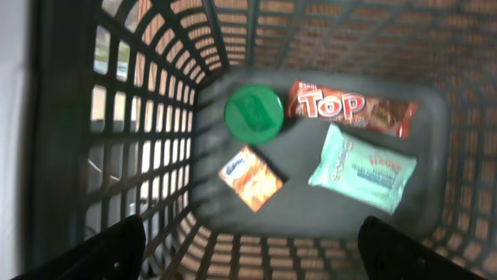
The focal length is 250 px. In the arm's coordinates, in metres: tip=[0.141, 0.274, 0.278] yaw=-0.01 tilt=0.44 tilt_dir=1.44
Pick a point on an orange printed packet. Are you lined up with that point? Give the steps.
Orange printed packet: pixel (247, 175)
Where the gripper would land: (239, 163)
Offset right in the picture ~ 0.011 m
Offset up in the picture ~ -0.016 m
Picture right, in the arm's axes = (cos(yaw), sin(yaw)) = (cos(-0.01), sin(-0.01)) = (1.000, -0.010)
Picture up, in the arm's axes = (-sin(yaw), cos(yaw)) = (0.010, 1.000)
Move = offset right * picture right + offset up * picture up = 0.011 * (1.000, -0.010) + (-0.016) * (0.010, 1.000) = (0.011, -0.016) m
Goal = tip + move = (0.141, 0.274) + (0.011, -0.016) = (0.152, 0.258) m
Length of the move = sqrt(0.011**2 + (-0.016)**2) = 0.019 m
Lined up (within 0.02 m)? 0.019 < 0.02, so yes
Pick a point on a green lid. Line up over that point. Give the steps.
Green lid: pixel (254, 107)
Where the gripper would land: (239, 163)
Offset right in the picture ~ 0.015 m
Offset up in the picture ~ 0.065 m
Picture right, in the arm's axes = (cos(yaw), sin(yaw)) = (cos(-0.01), sin(-0.01)) = (1.000, -0.010)
Picture up, in the arm's axes = (-sin(yaw), cos(yaw)) = (0.010, 1.000)
Move = offset right * picture right + offset up * picture up = 0.015 * (1.000, -0.010) + 0.065 * (0.010, 1.000) = (0.016, 0.065) m
Goal = tip + move = (0.141, 0.274) + (0.016, 0.065) = (0.157, 0.339) m
Length of the move = sqrt(0.016**2 + 0.065**2) = 0.067 m
Lined up before moving (within 0.02 m)? 0.067 >= 0.02, so no
